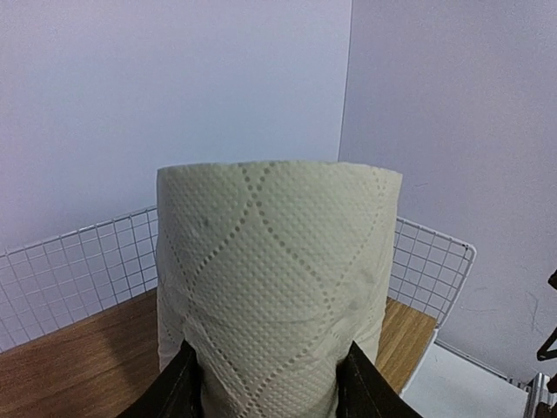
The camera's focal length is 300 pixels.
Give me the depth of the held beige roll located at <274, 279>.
Approx. 6.5 centimeters

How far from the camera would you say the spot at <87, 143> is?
Approx. 35.4 centimeters

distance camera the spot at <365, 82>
Approx. 67.4 centimeters

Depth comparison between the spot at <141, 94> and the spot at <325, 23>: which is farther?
The spot at <325, 23>

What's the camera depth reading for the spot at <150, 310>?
Approx. 19.4 centimeters

